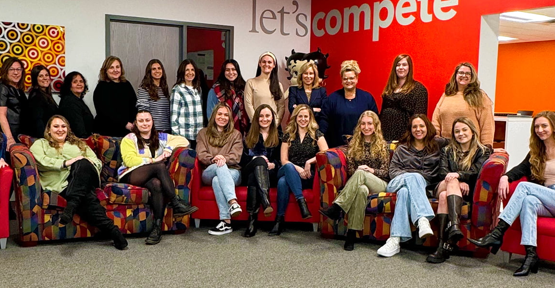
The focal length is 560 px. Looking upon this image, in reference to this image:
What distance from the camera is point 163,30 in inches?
265

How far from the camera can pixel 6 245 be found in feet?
14.0

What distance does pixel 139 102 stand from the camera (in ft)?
18.1

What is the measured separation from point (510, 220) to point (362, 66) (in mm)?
3455

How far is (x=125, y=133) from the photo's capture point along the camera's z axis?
559cm

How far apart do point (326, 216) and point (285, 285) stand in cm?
122

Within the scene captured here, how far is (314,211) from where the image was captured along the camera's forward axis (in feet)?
16.3

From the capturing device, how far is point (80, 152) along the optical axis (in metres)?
4.55

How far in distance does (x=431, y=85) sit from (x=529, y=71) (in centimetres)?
773

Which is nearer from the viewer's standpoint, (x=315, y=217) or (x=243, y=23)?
(x=315, y=217)

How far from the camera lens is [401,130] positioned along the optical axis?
5.17 m

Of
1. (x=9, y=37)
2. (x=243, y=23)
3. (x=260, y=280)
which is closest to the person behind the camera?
(x=260, y=280)

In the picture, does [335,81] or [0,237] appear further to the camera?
[335,81]

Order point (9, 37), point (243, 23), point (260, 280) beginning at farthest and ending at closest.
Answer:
point (243, 23) > point (9, 37) > point (260, 280)

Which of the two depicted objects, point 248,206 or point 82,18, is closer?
point 248,206

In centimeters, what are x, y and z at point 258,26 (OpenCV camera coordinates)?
(-24, -153, 735)

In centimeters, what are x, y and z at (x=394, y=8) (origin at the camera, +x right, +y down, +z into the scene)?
(135, -156, 653)

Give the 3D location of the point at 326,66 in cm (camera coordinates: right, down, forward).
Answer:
(61, -98, 717)

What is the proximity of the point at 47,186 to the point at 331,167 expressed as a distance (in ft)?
7.42

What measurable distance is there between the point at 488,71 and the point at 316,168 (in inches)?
90.0

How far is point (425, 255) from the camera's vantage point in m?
4.33

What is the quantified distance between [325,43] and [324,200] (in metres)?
3.37

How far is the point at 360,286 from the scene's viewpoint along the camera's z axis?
3.53 m
